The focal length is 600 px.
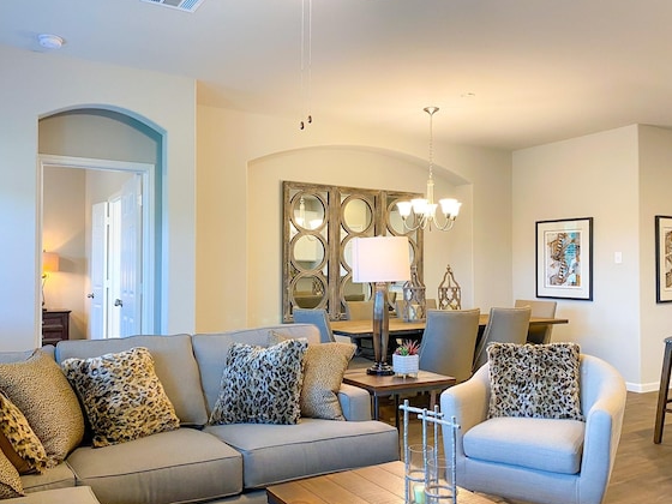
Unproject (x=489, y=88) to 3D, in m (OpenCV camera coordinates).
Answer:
(1.25, -1.34, 4.95)

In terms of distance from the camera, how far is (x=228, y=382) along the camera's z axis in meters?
3.01

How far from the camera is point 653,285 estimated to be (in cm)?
622

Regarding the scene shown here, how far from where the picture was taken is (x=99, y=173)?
7517 millimetres

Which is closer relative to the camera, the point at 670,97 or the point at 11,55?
the point at 11,55

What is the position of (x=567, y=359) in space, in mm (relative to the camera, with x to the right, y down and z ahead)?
(1210, 563, 3144)

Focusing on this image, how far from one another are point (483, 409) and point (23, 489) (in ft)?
7.06

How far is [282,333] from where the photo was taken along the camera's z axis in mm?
3429

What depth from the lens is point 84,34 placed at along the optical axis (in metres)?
3.92

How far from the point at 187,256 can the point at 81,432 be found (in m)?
2.33

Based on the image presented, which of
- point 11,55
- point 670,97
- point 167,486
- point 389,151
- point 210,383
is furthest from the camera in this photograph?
point 389,151

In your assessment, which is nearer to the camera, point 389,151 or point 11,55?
point 11,55

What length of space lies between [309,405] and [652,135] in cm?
513

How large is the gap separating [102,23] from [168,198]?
1.39m

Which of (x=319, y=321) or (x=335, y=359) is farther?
(x=319, y=321)

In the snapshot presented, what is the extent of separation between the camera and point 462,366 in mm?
4810

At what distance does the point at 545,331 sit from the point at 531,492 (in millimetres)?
3269

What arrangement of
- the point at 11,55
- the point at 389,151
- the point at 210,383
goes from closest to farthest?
the point at 210,383 → the point at 11,55 → the point at 389,151

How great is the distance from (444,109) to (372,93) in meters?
0.86

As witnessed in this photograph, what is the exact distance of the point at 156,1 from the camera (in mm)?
3426

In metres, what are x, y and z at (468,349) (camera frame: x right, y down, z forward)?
(1.06, 0.78, 4.80)

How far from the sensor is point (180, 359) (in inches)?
122

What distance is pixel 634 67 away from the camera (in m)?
4.45
